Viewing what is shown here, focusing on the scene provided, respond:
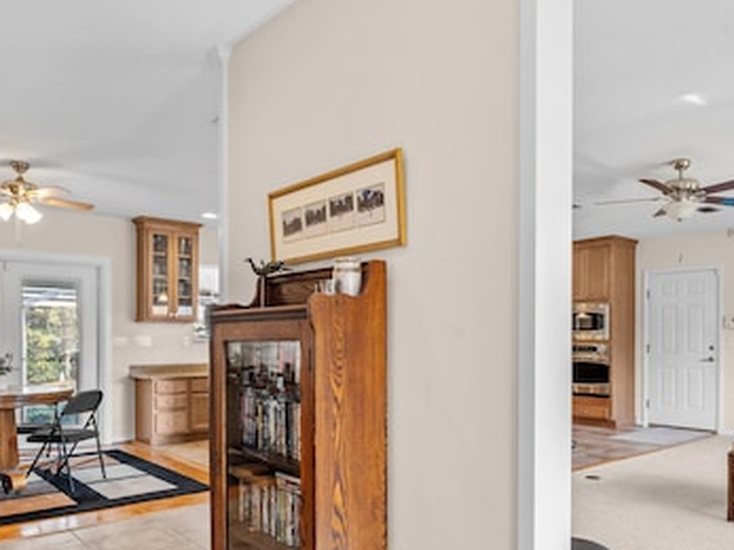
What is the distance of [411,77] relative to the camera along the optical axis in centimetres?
214

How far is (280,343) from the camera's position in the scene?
2.21m

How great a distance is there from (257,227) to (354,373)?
114cm

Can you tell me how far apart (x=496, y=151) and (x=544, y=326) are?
1.70ft

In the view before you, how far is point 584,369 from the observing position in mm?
8228

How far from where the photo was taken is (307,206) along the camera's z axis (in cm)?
259

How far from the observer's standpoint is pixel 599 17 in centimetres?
278

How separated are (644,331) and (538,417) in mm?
7360

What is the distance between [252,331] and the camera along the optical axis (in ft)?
7.72

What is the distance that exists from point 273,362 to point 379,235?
582 mm

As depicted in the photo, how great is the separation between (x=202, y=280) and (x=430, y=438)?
21.8 feet

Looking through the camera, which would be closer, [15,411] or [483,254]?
[483,254]

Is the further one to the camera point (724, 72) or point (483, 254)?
point (724, 72)

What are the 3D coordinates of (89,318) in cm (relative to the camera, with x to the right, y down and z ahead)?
(-290, 50, 717)

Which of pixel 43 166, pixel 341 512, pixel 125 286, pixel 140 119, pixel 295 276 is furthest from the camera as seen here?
pixel 125 286

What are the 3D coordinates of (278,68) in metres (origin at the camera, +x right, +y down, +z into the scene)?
(-0.36, -0.86, 2.88)

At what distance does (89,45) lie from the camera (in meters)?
3.27

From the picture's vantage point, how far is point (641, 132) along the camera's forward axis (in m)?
4.12

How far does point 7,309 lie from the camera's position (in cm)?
672

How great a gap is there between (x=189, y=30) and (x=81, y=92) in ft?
3.62

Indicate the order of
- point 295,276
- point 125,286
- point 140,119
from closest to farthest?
point 295,276 < point 140,119 < point 125,286

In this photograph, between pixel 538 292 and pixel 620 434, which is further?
pixel 620 434

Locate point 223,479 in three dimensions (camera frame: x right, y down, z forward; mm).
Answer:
(-570, 829, 2591)
